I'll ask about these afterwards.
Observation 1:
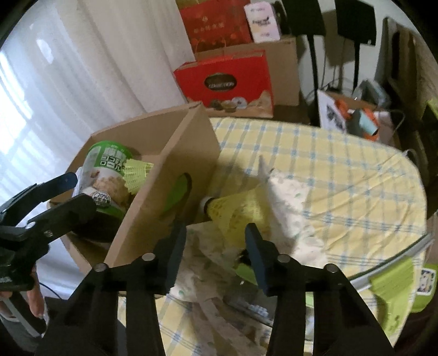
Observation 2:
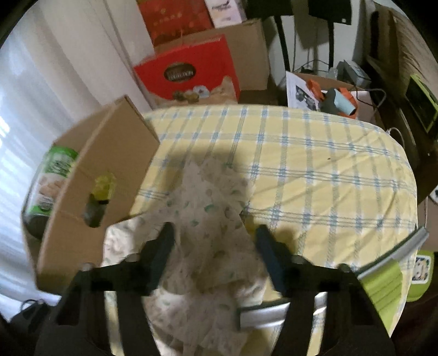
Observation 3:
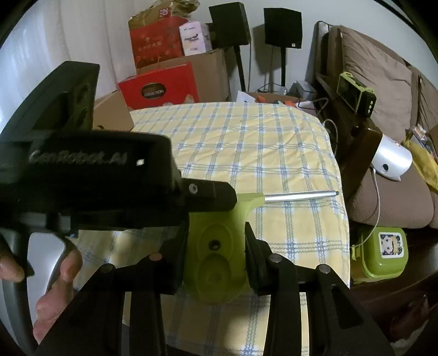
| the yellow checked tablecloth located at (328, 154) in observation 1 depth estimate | 207 mm. |
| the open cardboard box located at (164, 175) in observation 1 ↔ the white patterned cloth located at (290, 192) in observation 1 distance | 122 mm. |
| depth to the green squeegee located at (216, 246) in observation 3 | 95 mm. |
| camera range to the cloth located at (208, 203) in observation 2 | 118 mm. |
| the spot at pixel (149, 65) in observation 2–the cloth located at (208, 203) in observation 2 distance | 559 mm. |
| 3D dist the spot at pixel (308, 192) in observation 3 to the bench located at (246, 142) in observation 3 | 114 mm. |
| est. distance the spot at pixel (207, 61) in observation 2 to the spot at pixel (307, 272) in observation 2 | 530 mm. |
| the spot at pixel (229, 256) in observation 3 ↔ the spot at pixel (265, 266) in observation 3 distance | 24 mm. |
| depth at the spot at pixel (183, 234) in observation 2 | 119 mm. |
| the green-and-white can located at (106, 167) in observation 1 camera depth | 213 mm. |
